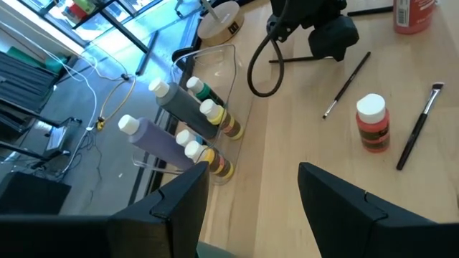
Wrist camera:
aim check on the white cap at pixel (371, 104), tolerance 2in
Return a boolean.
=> false
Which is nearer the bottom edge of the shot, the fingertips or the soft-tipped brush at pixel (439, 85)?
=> the fingertips
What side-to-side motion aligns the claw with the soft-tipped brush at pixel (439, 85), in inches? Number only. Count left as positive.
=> -10.6
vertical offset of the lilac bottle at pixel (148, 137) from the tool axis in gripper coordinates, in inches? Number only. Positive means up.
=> -3.4
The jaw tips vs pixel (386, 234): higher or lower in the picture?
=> higher
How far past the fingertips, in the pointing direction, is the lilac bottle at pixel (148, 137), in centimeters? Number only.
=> 26.5
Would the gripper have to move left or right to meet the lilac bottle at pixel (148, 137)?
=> left
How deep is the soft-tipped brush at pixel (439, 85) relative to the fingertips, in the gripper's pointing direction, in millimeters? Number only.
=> 216
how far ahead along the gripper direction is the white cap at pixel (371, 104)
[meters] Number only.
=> 0.147
